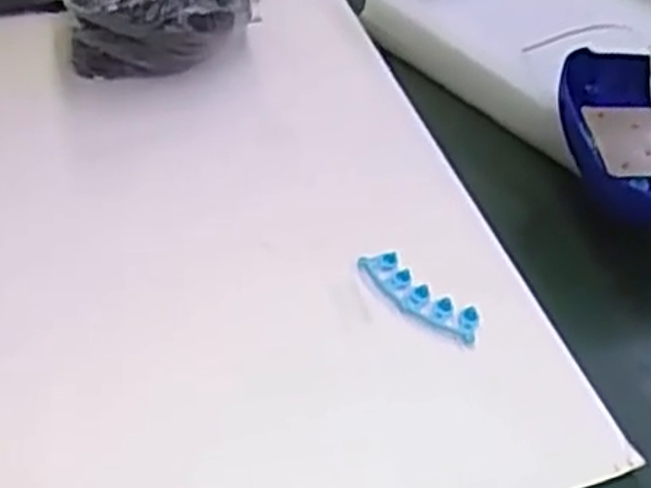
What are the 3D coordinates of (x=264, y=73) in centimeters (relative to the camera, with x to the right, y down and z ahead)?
(-5.0, -13.9, 77.2)

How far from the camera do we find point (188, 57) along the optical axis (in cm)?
76.8

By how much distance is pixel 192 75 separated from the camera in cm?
78.1

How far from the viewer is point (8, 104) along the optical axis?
788 mm

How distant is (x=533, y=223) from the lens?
78.7cm

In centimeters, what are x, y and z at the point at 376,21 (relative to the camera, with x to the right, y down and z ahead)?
(4.6, -20.1, 85.7)

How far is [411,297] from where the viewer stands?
648 mm

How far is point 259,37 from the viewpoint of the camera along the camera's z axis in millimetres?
849

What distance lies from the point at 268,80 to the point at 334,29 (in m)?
0.08

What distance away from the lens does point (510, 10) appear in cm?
96.5

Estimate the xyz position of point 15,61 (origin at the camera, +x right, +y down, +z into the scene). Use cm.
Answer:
(-25.5, -15.0, 78.1)

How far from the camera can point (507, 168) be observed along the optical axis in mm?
821

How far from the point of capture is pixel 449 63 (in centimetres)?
80.3
